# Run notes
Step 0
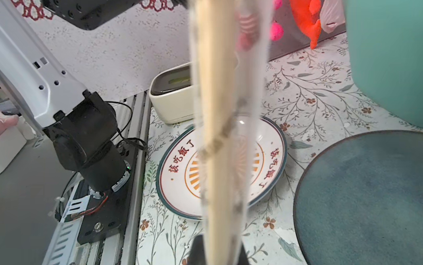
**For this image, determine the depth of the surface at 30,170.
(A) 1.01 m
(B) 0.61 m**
B

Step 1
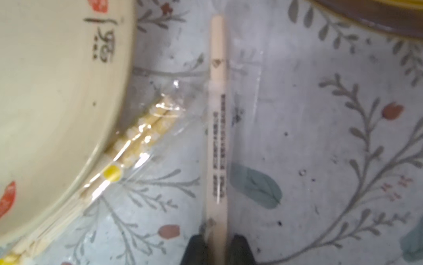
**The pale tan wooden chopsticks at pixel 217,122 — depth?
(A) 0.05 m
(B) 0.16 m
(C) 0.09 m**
C

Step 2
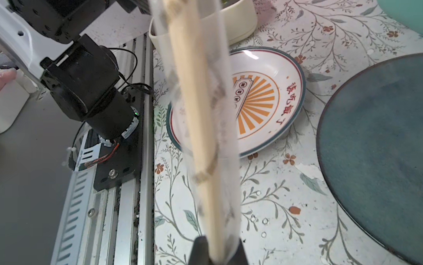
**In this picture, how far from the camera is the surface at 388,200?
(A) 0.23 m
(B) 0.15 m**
A

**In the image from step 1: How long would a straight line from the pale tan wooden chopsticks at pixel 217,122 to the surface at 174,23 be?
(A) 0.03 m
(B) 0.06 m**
A

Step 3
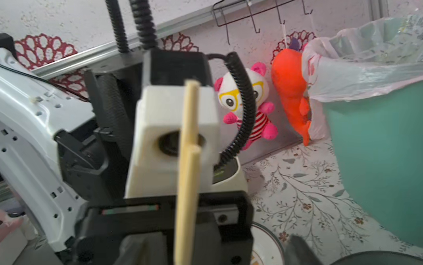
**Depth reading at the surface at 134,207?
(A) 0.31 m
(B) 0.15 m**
B

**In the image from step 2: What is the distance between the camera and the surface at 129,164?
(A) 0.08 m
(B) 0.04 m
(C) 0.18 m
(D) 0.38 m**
D

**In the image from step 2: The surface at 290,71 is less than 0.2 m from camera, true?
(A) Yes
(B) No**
B

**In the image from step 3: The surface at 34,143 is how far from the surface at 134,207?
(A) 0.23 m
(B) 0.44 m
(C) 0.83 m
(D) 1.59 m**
A

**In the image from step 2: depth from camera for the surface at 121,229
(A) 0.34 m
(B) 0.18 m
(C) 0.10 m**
A

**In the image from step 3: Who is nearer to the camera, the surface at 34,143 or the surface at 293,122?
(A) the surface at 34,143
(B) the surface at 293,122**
A

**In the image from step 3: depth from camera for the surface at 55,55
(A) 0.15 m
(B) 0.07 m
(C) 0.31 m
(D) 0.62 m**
D

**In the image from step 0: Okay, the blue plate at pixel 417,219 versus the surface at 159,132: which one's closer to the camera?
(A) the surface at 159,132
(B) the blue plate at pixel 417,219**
B

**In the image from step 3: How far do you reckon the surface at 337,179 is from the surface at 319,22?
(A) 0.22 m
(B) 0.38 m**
B

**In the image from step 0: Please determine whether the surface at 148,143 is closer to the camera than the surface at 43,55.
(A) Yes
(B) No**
B

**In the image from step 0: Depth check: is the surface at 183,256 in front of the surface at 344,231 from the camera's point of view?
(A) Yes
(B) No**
B

